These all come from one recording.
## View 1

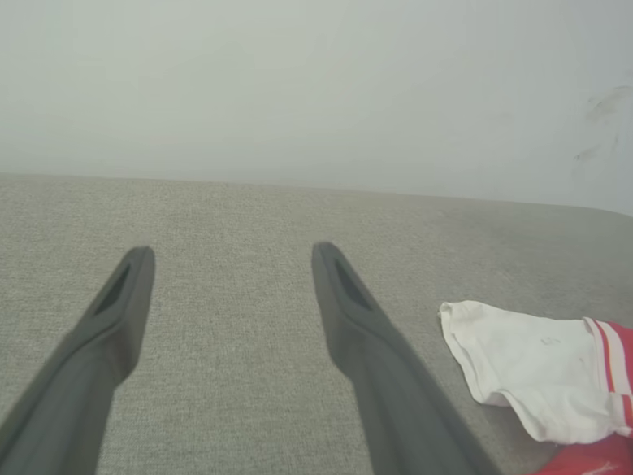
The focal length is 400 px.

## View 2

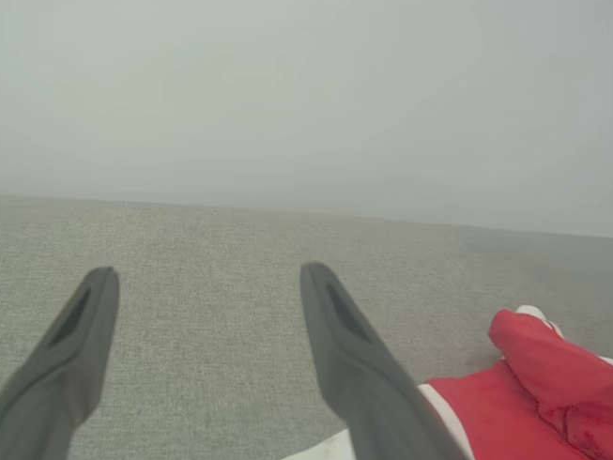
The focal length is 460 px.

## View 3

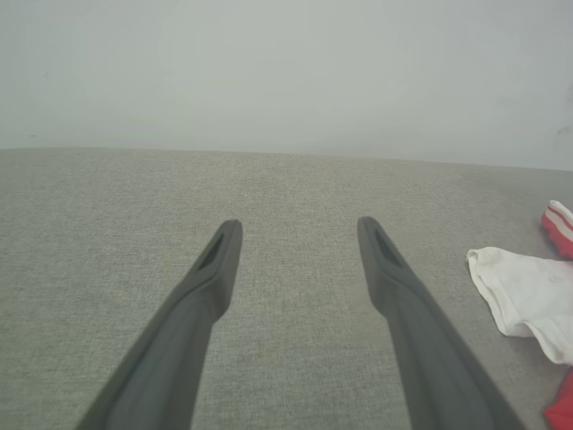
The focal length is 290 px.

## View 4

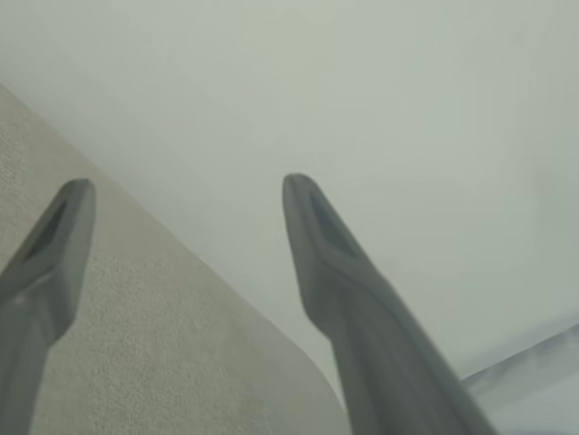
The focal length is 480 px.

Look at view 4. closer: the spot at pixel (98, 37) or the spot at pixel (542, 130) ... spot at pixel (98, 37)
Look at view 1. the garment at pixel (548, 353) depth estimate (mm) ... 304
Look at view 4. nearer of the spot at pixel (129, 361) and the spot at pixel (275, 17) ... spot at pixel (129, 361)
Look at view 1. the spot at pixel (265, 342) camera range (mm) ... 257
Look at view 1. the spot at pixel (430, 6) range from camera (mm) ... 570
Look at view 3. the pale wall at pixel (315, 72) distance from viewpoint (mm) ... 510
